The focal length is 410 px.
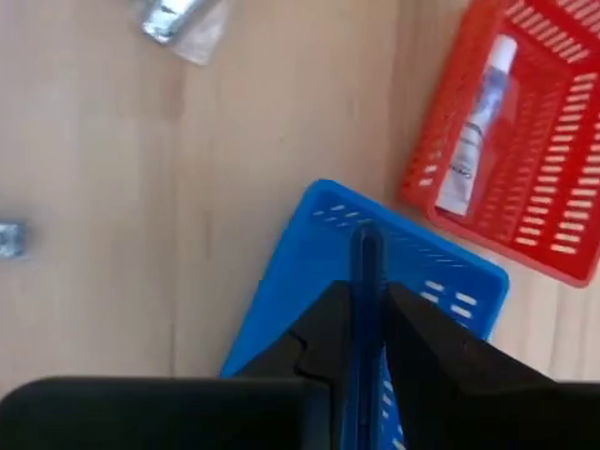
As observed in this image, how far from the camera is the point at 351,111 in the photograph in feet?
0.733

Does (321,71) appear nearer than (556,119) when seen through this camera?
Yes

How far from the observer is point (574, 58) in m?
0.239

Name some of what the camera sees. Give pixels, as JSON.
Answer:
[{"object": "blue mesh basket", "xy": [420, 270]}, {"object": "small white tube", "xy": [474, 125]}]

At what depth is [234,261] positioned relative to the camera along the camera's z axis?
0.214m

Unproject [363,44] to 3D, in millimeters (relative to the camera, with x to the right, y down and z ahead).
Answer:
(35, -100, 221)

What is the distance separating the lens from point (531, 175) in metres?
0.247

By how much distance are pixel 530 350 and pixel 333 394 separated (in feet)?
0.895

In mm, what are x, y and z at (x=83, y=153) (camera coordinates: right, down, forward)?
(-98, -33, 193)

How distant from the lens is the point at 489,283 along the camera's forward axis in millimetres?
191

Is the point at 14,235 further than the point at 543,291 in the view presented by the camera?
No

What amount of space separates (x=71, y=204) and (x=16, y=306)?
51mm

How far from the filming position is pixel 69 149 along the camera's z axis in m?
0.191

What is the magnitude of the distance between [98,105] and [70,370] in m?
0.124

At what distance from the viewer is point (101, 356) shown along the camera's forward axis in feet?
0.662

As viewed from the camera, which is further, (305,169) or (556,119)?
(556,119)

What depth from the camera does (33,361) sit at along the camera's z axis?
0.639 feet

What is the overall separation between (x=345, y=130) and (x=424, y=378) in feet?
0.572
